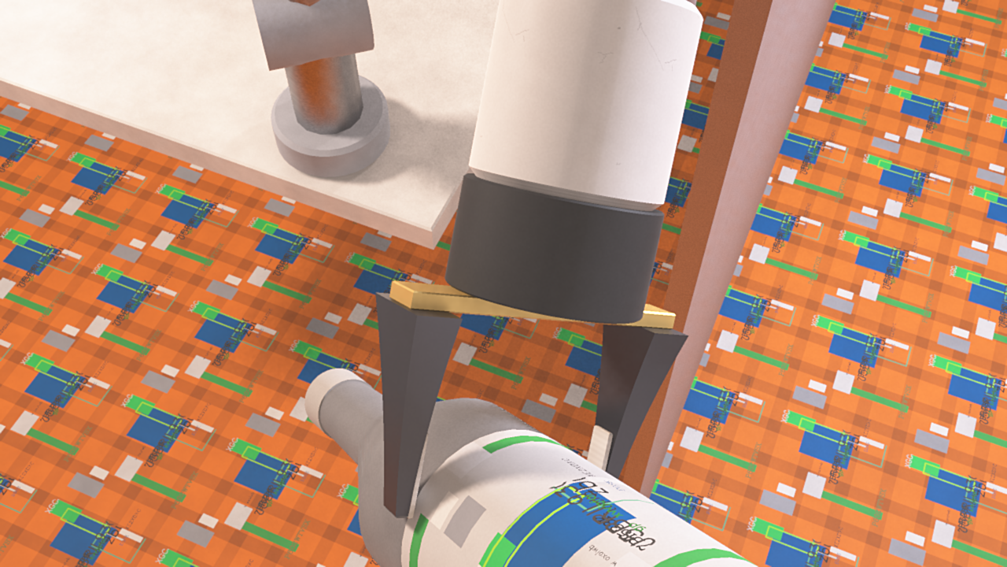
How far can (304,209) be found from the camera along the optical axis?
1799mm

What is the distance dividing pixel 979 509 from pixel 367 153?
1.063 metres

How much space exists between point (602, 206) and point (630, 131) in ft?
0.082

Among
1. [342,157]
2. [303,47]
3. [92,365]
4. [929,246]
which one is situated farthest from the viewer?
[929,246]

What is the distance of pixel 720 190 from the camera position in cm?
70.9

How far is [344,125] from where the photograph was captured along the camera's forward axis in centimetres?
92.2

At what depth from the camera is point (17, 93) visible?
1017 millimetres

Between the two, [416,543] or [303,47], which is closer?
[416,543]

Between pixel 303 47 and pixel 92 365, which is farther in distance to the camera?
pixel 92 365

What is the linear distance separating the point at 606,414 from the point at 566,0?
6.10 inches

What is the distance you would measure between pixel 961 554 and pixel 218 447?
41.55 inches

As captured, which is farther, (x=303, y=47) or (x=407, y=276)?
(x=407, y=276)

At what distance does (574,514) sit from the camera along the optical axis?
0.316 metres

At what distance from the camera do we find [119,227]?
69.93 inches

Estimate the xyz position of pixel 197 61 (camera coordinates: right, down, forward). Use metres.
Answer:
(-0.294, -0.213, 1.023)

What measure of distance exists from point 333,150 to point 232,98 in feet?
0.481

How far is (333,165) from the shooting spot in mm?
925

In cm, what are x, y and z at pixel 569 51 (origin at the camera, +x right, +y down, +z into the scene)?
(2.0, -7.1, 32.6)

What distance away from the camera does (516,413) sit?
158.3 centimetres

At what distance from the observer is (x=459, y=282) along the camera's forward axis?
350 mm

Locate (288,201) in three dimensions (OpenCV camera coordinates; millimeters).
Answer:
(-364, -138, 1807)

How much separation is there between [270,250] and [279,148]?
831mm

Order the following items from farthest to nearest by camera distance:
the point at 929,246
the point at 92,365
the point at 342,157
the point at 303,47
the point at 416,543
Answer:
the point at 929,246
the point at 92,365
the point at 342,157
the point at 303,47
the point at 416,543
